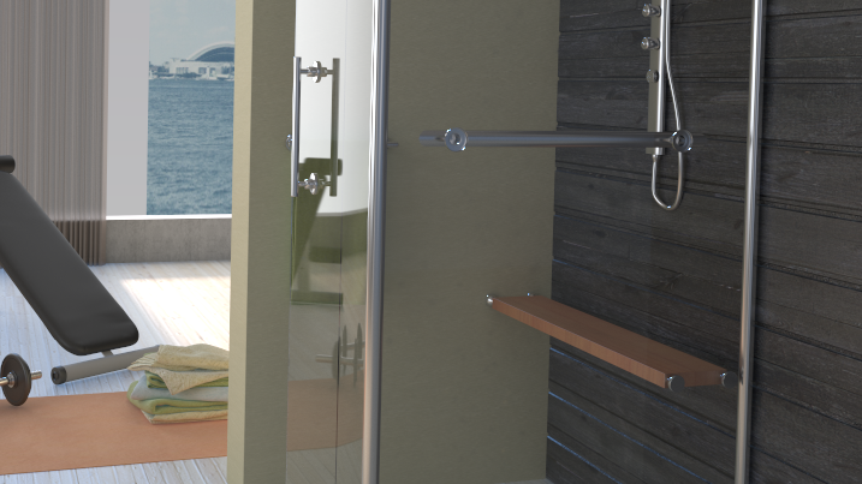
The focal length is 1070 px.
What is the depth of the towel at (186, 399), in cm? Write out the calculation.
Edge pixels: (127, 392), (227, 407)
Actual size: about 34.3 cm
Apparent size = sqrt((227 - 127)^2 + (407 - 392)^2) = 101 px
Distance from the camera = focal length * actual size / apparent size = 1070 * 34.3 / 101 = 363.4 cm
